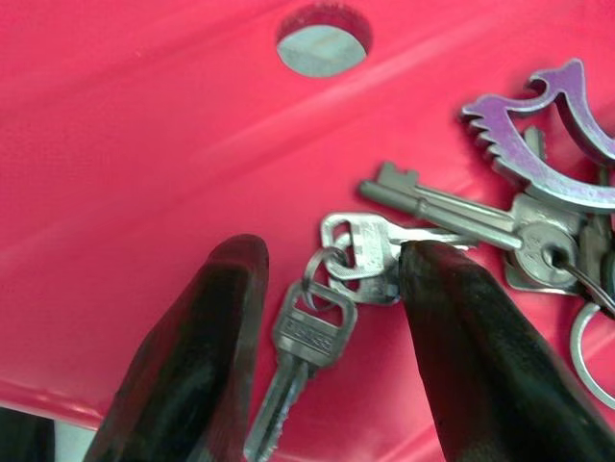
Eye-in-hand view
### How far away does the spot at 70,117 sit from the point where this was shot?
Around 0.11 m.

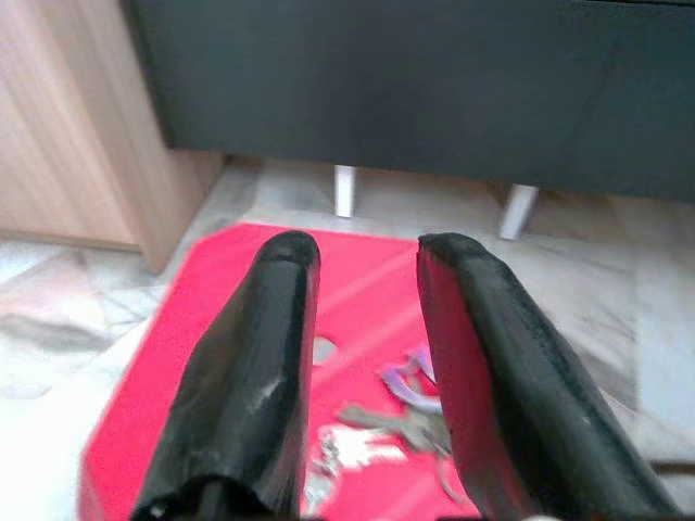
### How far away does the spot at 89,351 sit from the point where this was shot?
Around 0.83 m.

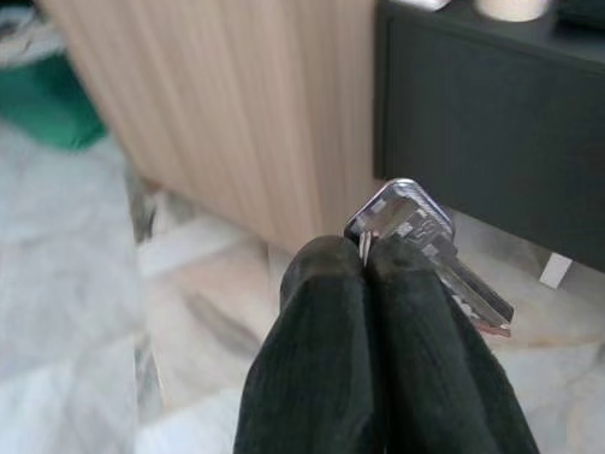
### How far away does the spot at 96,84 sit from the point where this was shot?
Around 0.98 m.

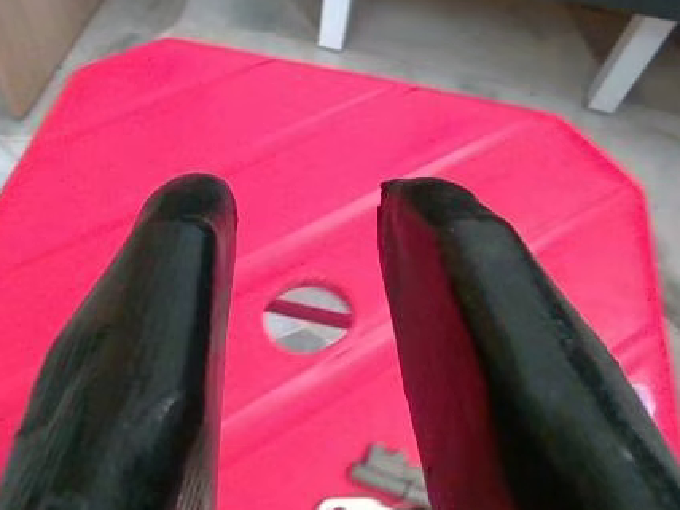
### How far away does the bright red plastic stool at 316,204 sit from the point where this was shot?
Around 0.26 m.

